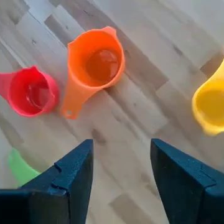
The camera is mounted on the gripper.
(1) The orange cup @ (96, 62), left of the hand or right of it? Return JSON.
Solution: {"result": "left"}
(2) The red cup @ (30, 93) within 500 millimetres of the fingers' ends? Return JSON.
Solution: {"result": true}
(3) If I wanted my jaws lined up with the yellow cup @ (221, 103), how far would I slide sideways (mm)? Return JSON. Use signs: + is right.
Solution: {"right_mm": 165}
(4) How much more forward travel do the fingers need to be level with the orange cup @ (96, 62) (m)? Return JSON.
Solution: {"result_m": 0.257}
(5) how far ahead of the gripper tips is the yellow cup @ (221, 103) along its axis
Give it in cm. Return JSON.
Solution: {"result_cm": 19.4}
